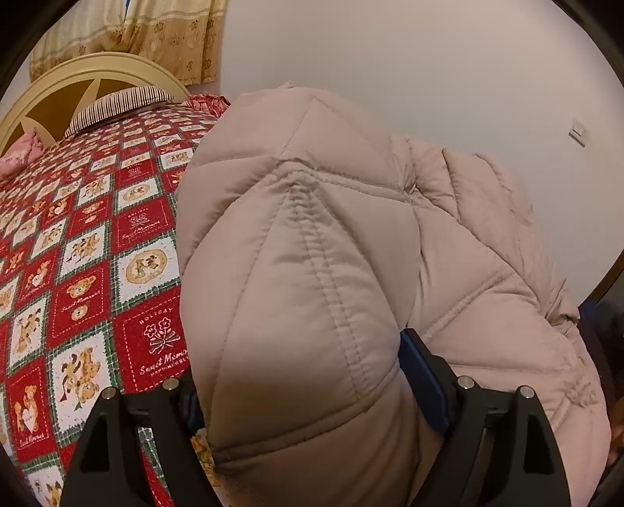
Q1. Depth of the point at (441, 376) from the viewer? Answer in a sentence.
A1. The point at (441, 376) has a depth from the camera of 7.0 centimetres.

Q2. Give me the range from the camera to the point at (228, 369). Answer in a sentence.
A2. Along the camera's viewing axis, the point at (228, 369) is 6.0 centimetres out.

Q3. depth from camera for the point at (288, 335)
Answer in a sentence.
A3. The point at (288, 335) sits 6.4 centimetres from the camera.

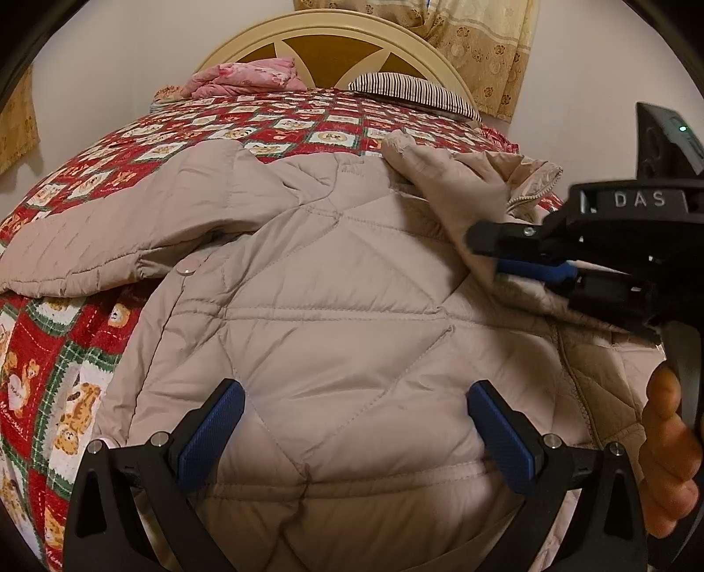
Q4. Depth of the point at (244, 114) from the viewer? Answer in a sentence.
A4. The point at (244, 114) has a depth from the camera of 51.5 centimetres.

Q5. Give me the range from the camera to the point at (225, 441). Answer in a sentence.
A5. Along the camera's viewing axis, the point at (225, 441) is 8.0 centimetres out.

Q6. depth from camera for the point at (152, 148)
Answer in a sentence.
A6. The point at (152, 148) sits 32.3 centimetres from the camera.

